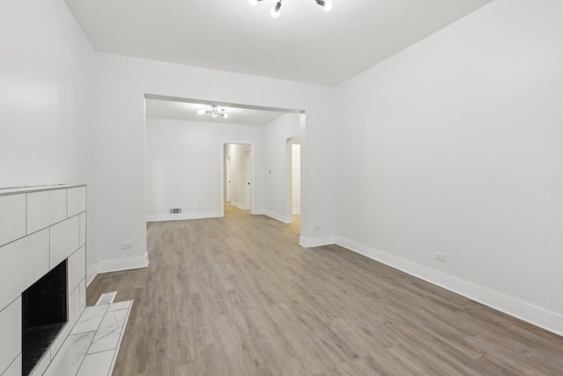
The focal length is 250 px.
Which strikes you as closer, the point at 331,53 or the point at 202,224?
the point at 331,53

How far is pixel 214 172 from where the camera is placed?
7308 millimetres

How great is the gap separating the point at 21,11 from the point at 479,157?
3.78m

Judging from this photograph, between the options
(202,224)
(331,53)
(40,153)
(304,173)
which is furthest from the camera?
(202,224)

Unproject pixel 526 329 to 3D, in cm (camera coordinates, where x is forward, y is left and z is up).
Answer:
(195, -193, -112)

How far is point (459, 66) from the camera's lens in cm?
254

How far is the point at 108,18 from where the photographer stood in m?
2.48

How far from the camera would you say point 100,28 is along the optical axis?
2644 mm

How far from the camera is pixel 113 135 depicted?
10.5ft

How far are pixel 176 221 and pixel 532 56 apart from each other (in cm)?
703

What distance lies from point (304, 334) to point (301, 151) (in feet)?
9.99

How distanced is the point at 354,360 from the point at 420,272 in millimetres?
1808

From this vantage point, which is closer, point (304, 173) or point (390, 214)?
point (390, 214)

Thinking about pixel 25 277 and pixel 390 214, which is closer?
pixel 25 277

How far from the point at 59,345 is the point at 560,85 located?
4.11 meters

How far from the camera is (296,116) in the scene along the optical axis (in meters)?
6.02

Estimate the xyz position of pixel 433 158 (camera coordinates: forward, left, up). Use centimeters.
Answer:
(282, -174, 34)

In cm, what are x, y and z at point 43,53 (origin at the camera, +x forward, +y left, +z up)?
(188, 181, 103)

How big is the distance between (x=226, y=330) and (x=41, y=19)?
2.75m

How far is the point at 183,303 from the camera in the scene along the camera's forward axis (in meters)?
2.36

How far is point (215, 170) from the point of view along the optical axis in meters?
7.32

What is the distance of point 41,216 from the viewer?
1.48 metres

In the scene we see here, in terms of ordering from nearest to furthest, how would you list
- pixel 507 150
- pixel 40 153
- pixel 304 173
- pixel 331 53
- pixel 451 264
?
1. pixel 40 153
2. pixel 507 150
3. pixel 451 264
4. pixel 331 53
5. pixel 304 173
